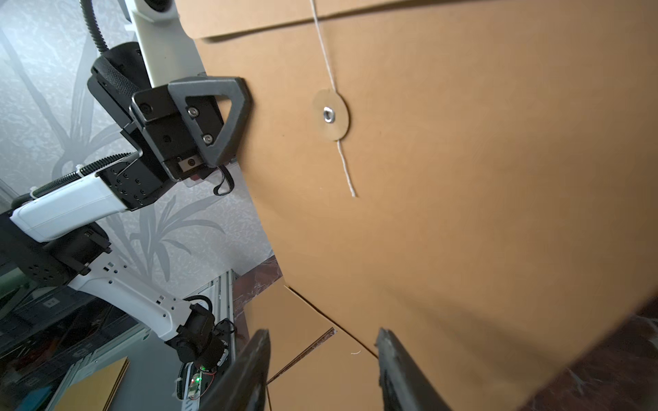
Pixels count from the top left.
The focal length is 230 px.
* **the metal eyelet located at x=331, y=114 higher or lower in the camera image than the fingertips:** higher
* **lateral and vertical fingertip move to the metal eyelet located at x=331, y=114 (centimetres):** 0 to the right, 7 up
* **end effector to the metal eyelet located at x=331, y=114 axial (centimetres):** 6
